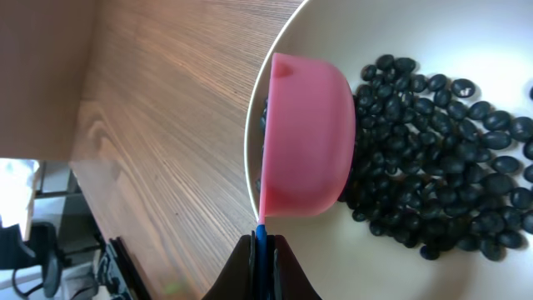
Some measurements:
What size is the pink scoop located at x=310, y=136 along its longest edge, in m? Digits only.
0.060
